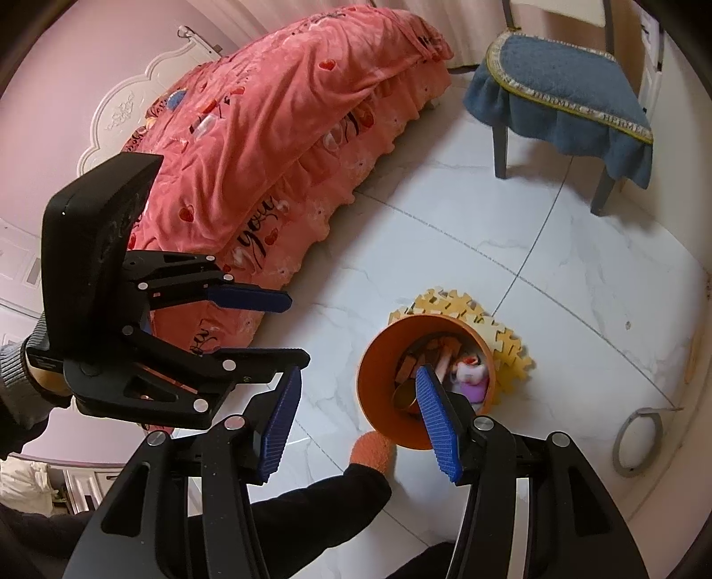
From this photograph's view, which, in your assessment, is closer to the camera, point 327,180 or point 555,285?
point 555,285

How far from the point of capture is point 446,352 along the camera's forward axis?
599 millimetres

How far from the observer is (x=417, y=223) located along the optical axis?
84.0 cm

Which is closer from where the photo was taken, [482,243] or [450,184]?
[482,243]

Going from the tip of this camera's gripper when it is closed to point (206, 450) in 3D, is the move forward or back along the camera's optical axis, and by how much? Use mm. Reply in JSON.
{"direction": "back", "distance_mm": 66}

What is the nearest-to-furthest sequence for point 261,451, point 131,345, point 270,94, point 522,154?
1. point 261,451
2. point 131,345
3. point 270,94
4. point 522,154

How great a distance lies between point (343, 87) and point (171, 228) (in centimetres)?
57.5

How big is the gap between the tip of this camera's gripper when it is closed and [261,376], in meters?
0.05

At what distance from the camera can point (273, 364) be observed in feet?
0.44

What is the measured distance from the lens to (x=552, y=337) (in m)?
0.58

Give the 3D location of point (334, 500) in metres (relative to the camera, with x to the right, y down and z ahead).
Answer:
(-0.041, 0.405, 0.454)

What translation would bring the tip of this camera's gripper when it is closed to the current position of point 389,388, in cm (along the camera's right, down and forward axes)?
(7.4, 15.1, 44.9)

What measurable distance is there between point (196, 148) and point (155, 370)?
70.5cm

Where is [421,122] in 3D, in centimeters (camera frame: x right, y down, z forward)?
(27.6, -74.4, 94.2)

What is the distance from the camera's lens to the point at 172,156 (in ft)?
2.17

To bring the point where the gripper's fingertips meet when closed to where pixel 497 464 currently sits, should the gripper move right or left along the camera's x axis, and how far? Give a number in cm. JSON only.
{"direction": "right", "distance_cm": 3.8}

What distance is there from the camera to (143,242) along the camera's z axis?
0.56 meters

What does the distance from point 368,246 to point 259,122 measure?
1.697ft

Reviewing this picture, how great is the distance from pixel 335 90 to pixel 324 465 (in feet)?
3.60

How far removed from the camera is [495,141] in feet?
2.03

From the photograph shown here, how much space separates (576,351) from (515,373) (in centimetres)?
19.8

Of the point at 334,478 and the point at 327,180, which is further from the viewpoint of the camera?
the point at 327,180

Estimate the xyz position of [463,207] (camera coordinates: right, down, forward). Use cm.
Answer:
(34.4, -30.0, 78.7)

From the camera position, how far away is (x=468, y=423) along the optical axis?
79mm

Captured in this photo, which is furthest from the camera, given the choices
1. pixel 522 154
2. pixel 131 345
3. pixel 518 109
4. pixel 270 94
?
pixel 522 154

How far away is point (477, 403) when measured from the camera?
0.55m

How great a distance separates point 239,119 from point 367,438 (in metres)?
0.91
